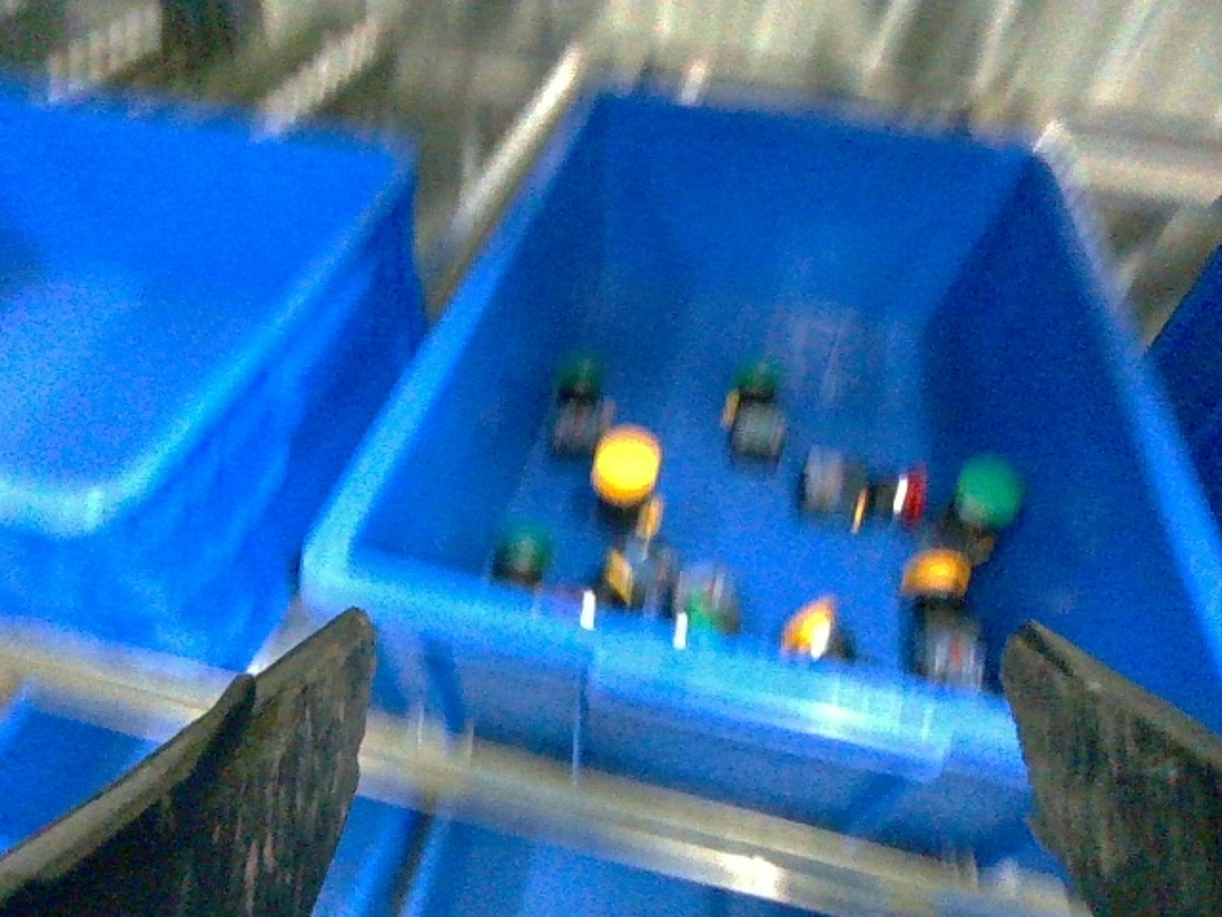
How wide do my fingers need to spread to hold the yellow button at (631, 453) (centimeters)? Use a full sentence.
From the image, the width of the yellow button at (631, 453) is estimated at 4 centimeters.
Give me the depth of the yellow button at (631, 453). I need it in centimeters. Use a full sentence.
The camera sees the yellow button at (631, 453) at a depth of 48 centimeters.
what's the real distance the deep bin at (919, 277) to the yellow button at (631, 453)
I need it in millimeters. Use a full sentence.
The actual distance between the deep bin at (919, 277) and the yellow button at (631, 453) is close to 343 millimeters.
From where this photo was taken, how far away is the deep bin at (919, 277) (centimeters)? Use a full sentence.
The camera sees the deep bin at (919, 277) at a depth of 65 centimeters.
